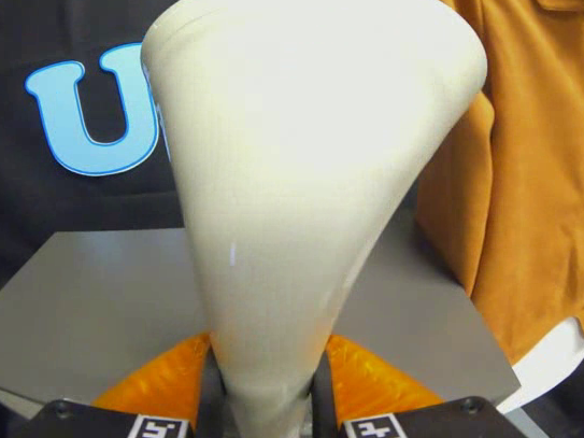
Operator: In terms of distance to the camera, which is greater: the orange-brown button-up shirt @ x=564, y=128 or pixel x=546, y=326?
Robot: pixel x=546, y=326
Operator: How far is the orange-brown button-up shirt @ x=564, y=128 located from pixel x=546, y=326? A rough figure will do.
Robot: 28 cm
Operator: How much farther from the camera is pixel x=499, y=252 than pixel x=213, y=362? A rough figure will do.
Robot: 17 cm
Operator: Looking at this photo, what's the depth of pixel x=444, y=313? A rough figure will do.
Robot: 29 cm
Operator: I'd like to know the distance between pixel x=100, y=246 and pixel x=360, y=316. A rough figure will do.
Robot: 35 cm
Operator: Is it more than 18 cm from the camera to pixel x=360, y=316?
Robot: yes
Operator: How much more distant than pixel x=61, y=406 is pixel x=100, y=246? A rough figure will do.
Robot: 37 cm
